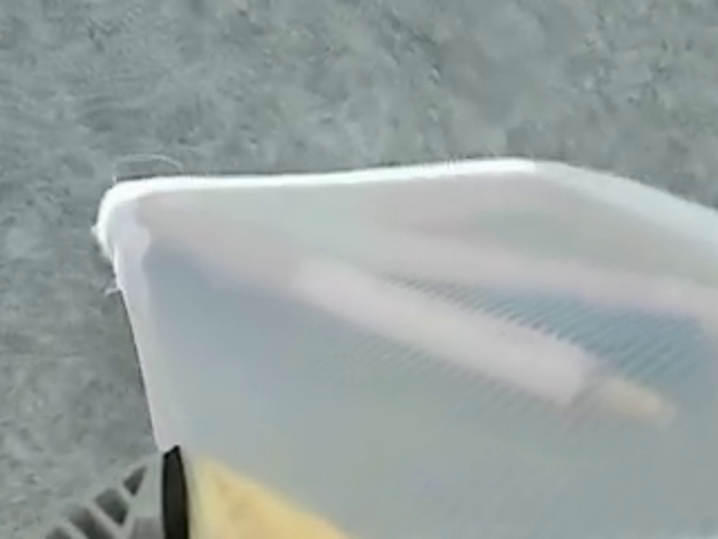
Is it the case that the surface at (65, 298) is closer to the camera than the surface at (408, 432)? no
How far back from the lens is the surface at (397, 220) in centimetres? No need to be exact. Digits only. 20
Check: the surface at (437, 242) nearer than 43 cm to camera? yes
